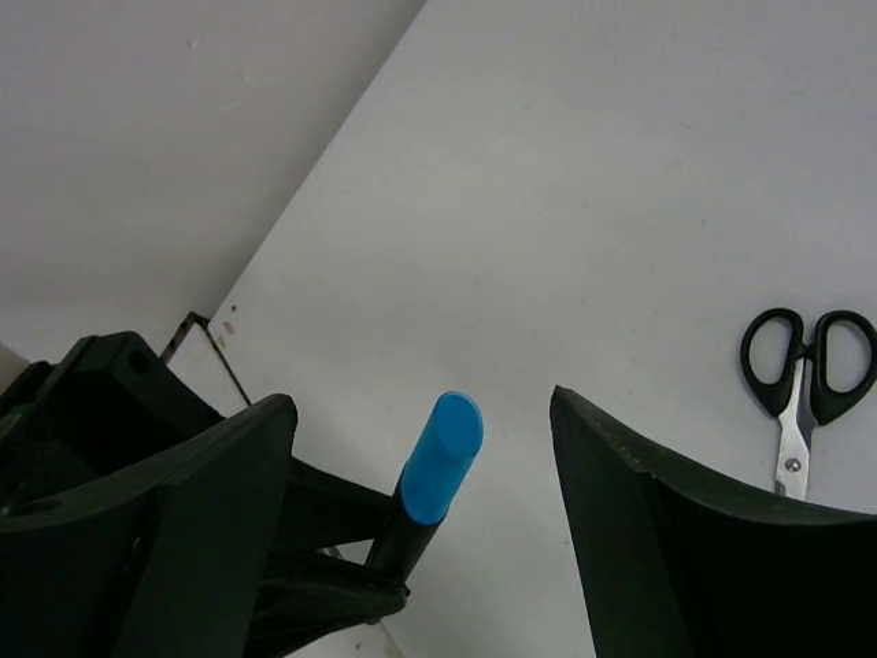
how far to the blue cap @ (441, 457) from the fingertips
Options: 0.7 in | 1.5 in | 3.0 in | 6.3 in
0.7 in

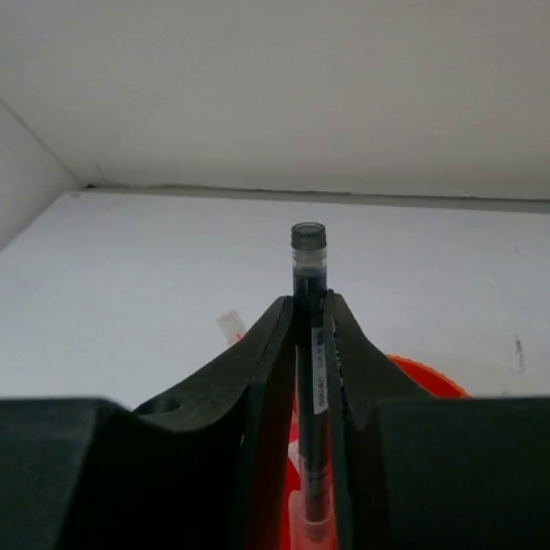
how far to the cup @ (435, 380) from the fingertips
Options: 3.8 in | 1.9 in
3.8 in

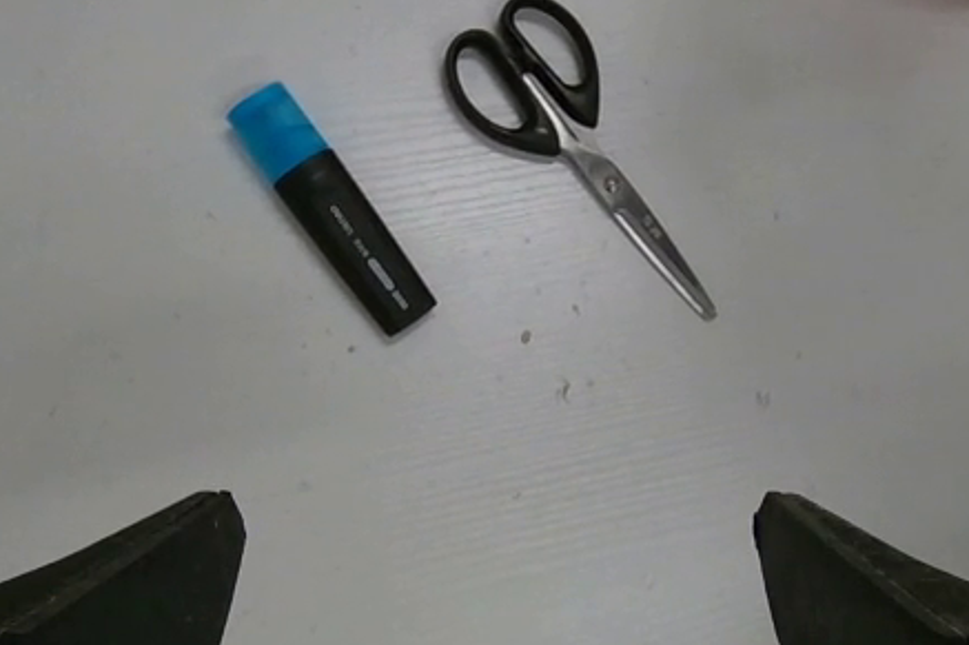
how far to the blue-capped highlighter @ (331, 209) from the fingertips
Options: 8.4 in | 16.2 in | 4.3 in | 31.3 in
8.4 in

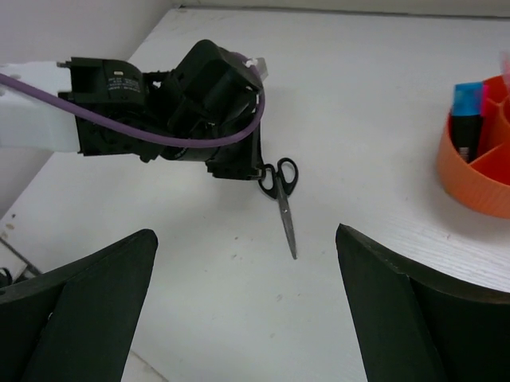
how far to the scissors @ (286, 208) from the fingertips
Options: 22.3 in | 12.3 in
12.3 in

